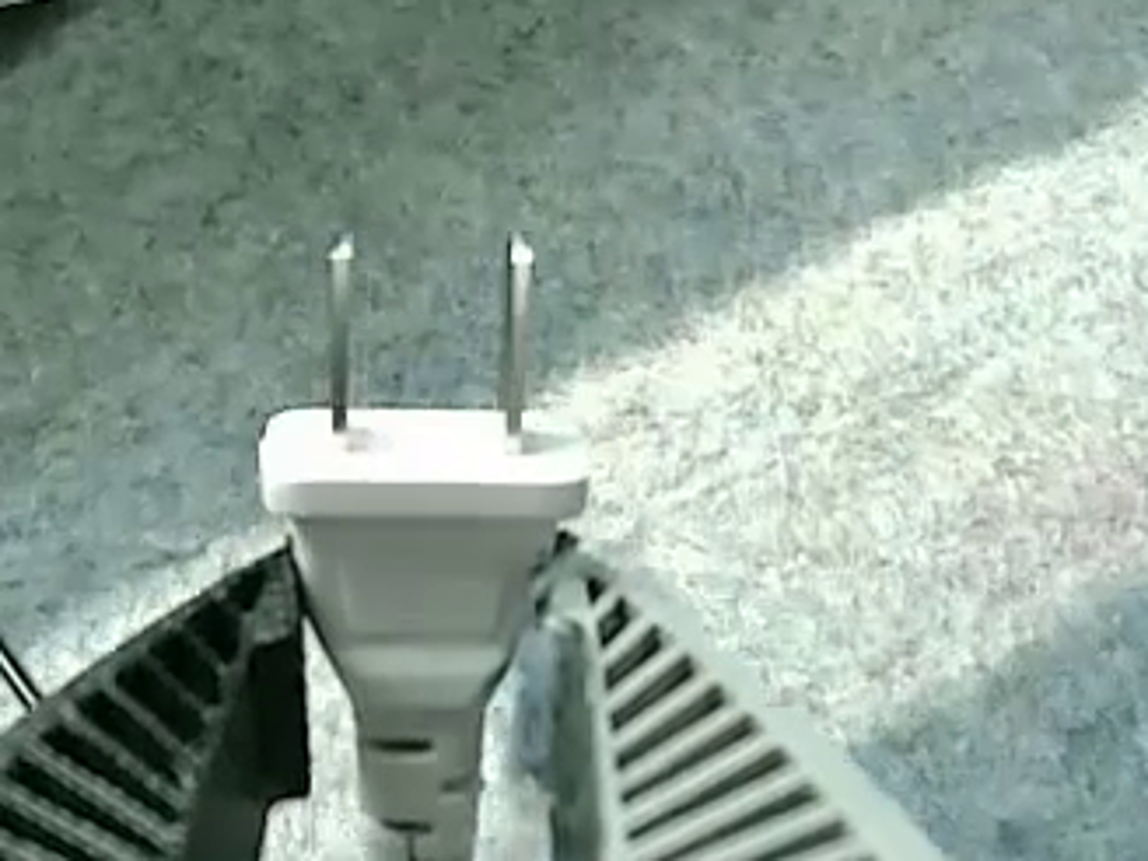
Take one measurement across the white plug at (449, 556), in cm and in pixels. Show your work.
Physical size ≈ 2.1 cm
Endpoints: (310, 595), (573, 522)
Size in pixels = √((573 - 310)² + (595 - 522)²) = 273 px
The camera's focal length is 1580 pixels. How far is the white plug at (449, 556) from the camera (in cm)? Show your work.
Depth = focal length × physical size / size in pixels = 1580 × 2.1 / 273 = 12.2 cm
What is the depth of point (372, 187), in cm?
34.0
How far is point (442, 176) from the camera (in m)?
0.343
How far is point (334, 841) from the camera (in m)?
0.274
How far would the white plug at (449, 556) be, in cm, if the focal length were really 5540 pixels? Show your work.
Depth = focal length × physical size / size in pixels = 5540 × 2.1 / 273 = 42.6 cm
